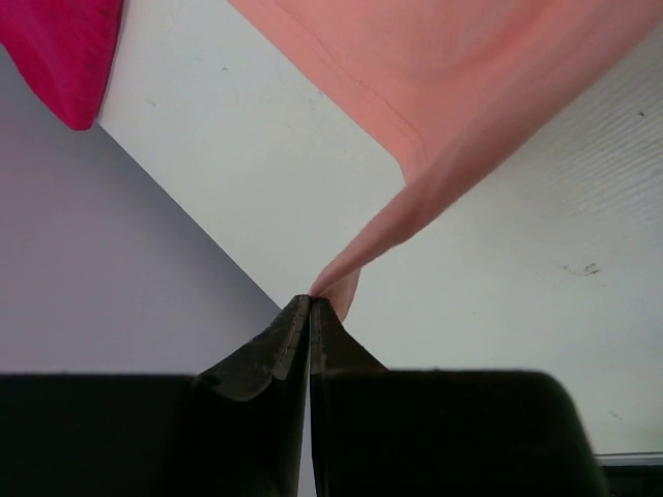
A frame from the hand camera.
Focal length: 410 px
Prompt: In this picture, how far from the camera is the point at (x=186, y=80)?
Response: 12.6 in

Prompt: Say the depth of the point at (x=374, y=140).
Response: 9.9 in

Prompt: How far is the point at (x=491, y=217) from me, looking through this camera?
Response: 9.3 in

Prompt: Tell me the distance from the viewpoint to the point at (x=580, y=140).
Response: 7.3 in

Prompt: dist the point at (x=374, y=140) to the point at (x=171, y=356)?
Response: 12.6 in

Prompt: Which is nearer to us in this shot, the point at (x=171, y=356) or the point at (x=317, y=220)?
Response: The point at (x=317, y=220)

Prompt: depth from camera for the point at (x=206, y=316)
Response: 18.3 in

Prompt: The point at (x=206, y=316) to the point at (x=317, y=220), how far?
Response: 8.5 in

